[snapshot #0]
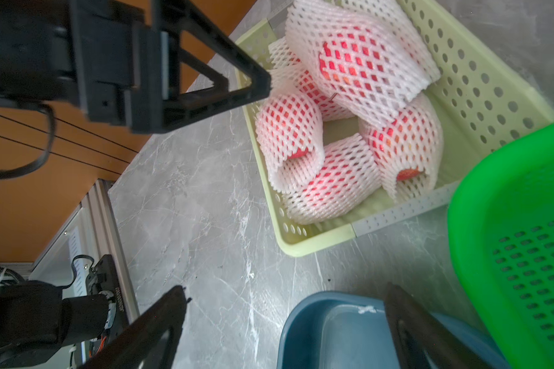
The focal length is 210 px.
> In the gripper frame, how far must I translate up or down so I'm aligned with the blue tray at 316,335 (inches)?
Down by 5.9 inches.
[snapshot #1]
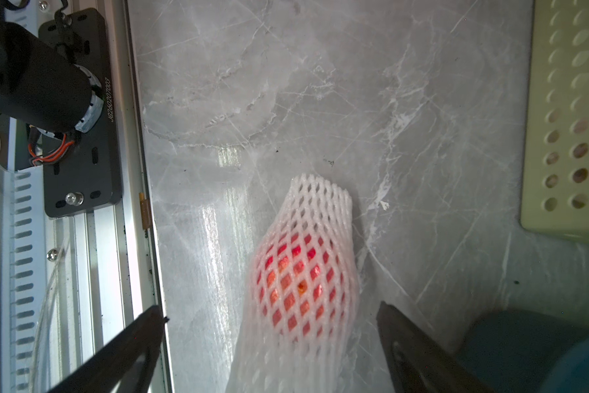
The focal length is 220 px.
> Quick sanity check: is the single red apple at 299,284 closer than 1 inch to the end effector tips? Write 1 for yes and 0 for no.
0
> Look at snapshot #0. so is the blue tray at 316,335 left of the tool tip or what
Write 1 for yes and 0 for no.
0
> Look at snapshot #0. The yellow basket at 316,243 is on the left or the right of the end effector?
Right.
